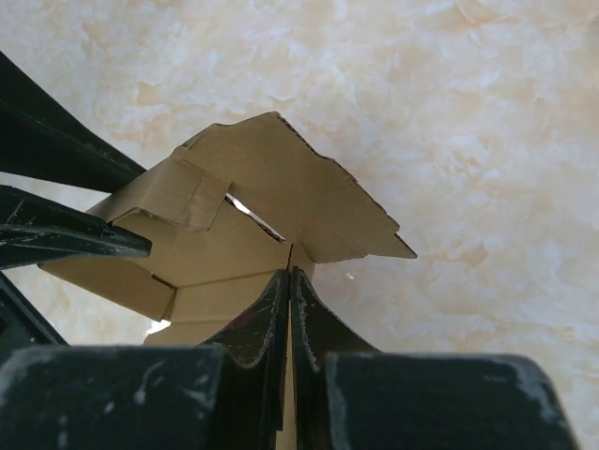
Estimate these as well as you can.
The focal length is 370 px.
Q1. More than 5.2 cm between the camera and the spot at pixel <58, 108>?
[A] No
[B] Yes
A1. [B]

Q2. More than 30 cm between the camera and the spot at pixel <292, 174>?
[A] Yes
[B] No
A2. [B]

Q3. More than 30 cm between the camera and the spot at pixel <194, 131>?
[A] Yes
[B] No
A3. [A]

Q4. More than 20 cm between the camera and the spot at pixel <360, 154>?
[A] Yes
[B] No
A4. [A]

